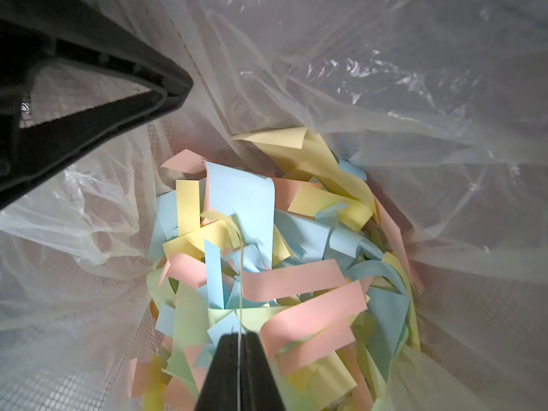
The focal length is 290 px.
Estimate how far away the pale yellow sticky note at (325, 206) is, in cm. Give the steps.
Physical size ≈ 5.0 cm
Edges: (294, 197), (369, 219)
Size in the image = √((369 - 294)² + (219 - 197)²) = 78 px
Depth = focal length × physical size / size in the image = 290 × 5.0 / 78 = 18.6 cm
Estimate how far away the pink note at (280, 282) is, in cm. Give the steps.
Physical size ≈ 6.4 cm
Edges: (242, 287), (342, 274)
Size in the image = √((342 - 242)² + (287 - 274)²) = 101 px
Depth = focal length × physical size / size in the image = 290 × 6.4 / 101 = 18.4 cm
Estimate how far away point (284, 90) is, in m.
0.128
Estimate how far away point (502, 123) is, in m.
0.077
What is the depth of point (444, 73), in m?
0.083
